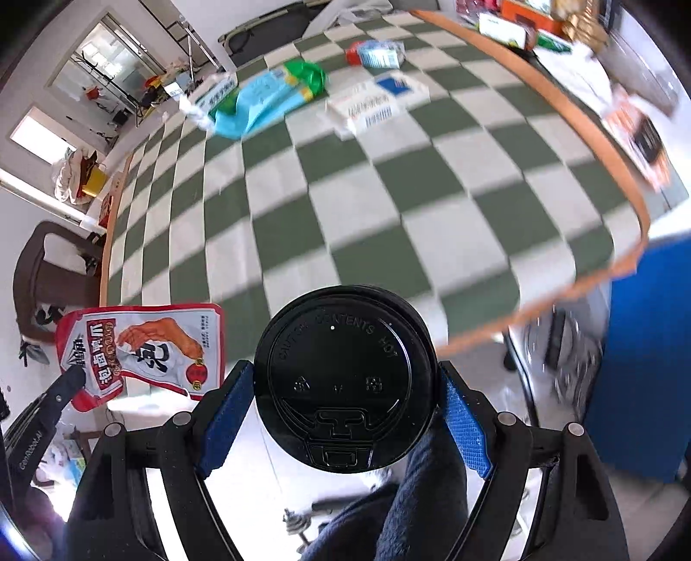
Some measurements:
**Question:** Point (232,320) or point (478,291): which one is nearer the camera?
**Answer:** point (478,291)

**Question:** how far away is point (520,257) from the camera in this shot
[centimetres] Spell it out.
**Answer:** twenty centimetres

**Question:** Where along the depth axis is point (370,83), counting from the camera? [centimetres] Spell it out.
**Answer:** twenty-nine centimetres

